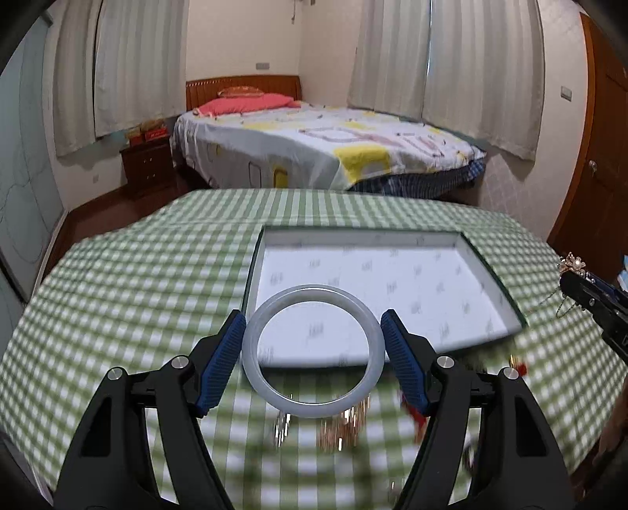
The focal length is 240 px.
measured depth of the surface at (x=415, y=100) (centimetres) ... 148.6
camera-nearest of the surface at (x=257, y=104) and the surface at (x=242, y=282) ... surface at (x=242, y=282)
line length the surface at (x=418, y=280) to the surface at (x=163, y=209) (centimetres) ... 56.9
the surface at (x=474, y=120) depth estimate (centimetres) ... 119.7
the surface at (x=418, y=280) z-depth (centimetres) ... 31.3
